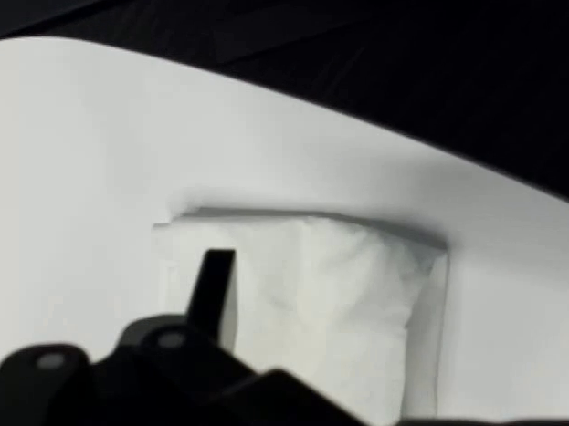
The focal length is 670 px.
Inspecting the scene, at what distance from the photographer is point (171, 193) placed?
267 mm

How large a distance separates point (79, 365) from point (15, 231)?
0.702 ft

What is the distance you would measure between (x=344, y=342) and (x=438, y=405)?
0.04m

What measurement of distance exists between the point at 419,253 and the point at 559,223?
1.81 inches

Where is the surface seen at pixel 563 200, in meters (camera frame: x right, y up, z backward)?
(0.089, 0.004, -0.214)

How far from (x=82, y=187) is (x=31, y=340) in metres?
0.08

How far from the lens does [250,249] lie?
256 mm

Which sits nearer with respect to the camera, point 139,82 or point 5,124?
point 139,82

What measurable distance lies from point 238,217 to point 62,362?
153 mm

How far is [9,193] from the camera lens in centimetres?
29.9

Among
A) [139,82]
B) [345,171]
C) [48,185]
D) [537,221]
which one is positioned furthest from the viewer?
[48,185]

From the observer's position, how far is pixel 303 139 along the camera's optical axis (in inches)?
9.53

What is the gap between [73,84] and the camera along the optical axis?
277 mm

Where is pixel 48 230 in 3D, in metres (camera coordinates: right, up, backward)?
(-0.103, -0.008, -0.293)

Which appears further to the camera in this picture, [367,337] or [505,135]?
[367,337]

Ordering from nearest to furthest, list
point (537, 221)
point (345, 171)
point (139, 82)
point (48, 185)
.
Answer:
point (537, 221) < point (345, 171) < point (139, 82) < point (48, 185)

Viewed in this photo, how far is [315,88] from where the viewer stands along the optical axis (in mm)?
243

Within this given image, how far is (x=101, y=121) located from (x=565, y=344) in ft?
0.63

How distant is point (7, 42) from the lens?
0.945ft

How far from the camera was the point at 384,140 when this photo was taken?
0.23 meters

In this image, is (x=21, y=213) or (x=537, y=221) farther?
(x=21, y=213)

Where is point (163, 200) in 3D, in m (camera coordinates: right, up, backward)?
(-0.048, 0.005, -0.268)

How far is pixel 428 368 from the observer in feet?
0.78
